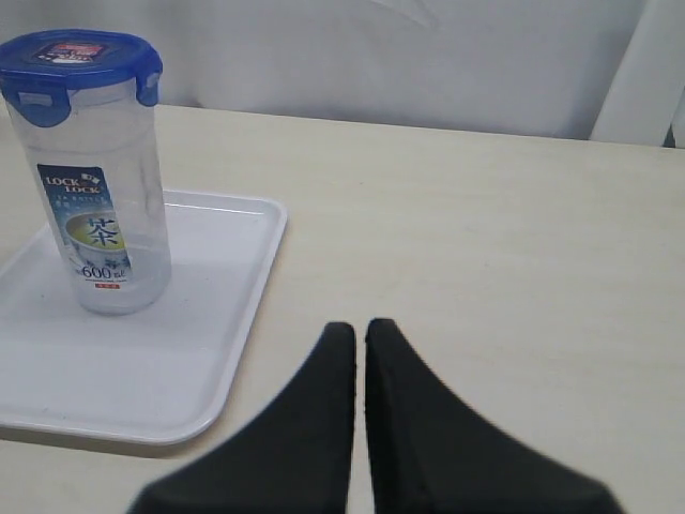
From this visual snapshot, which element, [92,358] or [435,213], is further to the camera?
[435,213]

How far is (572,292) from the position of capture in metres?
0.44

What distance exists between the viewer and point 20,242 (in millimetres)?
444

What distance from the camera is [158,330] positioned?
1.227ft

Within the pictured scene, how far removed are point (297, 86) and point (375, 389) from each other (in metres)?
0.66

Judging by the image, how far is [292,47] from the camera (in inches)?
26.78

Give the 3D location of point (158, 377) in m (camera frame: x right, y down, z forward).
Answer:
(-0.117, 0.091, 0.342)

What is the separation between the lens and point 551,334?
397 millimetres

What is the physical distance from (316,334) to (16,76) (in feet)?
0.78

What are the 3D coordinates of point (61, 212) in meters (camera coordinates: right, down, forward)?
(-0.173, -0.015, 0.330)

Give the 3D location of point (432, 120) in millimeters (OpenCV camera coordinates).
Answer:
(125, -158, 722)

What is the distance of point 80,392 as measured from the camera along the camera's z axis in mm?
329

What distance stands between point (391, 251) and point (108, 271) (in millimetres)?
231

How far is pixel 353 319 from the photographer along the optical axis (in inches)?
15.55

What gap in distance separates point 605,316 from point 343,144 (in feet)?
1.19

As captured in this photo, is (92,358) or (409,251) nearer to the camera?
(92,358)

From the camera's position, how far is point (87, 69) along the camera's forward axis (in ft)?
0.93

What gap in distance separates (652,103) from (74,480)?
2.362 feet

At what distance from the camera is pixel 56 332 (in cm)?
36.6

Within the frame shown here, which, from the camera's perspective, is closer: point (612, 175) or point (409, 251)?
point (409, 251)

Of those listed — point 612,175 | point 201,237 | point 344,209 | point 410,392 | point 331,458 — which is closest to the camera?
point 331,458

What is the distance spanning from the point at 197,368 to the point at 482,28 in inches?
20.83

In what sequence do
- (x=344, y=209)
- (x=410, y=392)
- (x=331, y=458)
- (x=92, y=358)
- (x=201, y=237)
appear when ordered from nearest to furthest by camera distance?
1. (x=331, y=458)
2. (x=410, y=392)
3. (x=92, y=358)
4. (x=201, y=237)
5. (x=344, y=209)
